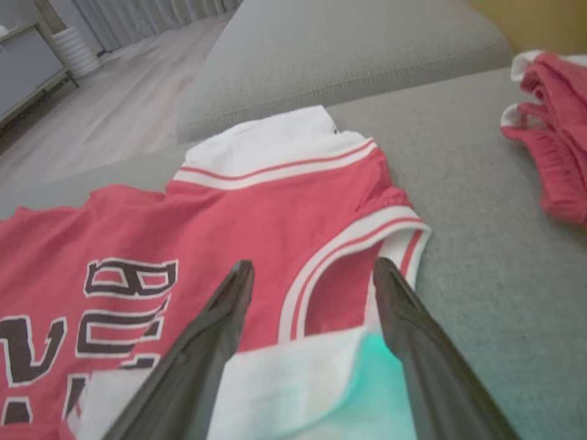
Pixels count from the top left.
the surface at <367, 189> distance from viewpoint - 176 millimetres
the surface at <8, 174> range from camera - 1619 millimetres
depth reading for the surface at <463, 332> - 120 millimetres
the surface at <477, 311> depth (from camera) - 124 millimetres
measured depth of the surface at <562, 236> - 137 millimetres
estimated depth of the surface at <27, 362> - 168 millimetres
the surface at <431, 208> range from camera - 169 millimetres
